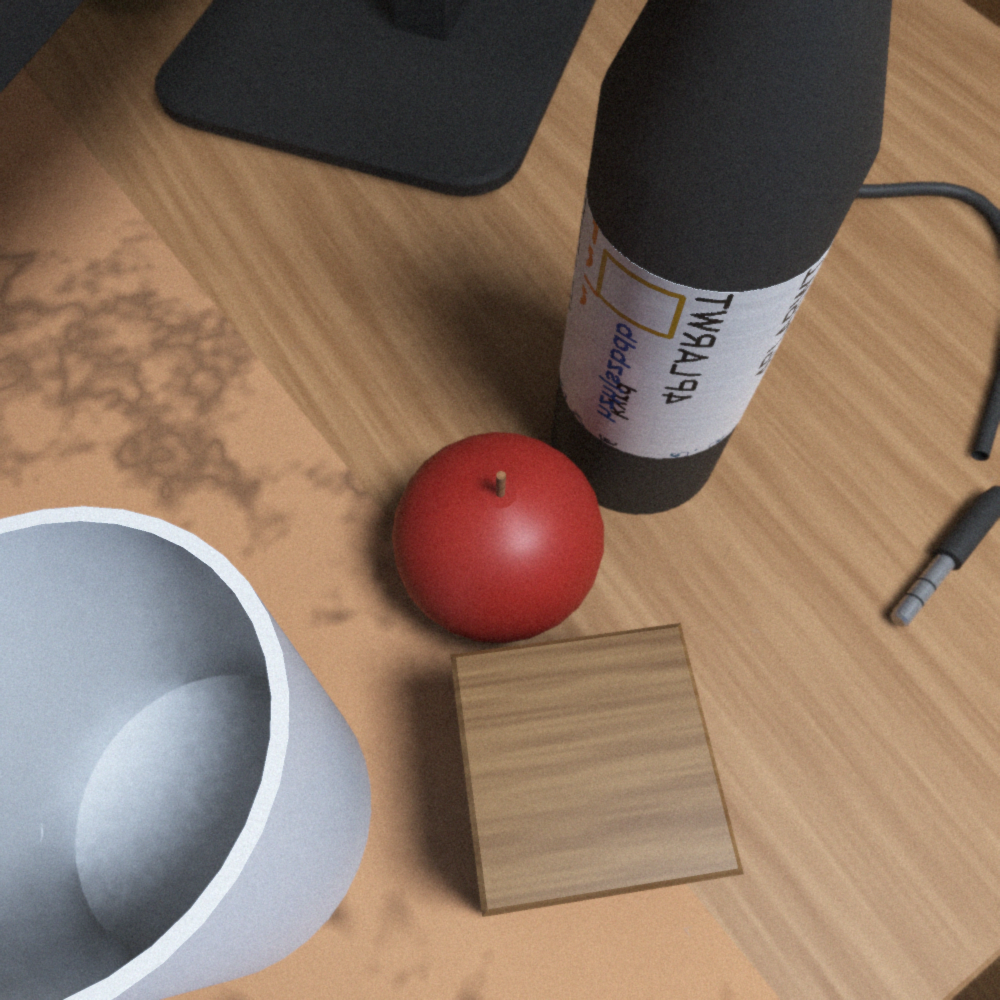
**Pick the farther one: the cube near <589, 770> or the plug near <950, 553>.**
the plug

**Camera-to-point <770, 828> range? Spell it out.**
twenty-four centimetres

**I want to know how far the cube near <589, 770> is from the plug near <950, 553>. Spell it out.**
sixteen centimetres

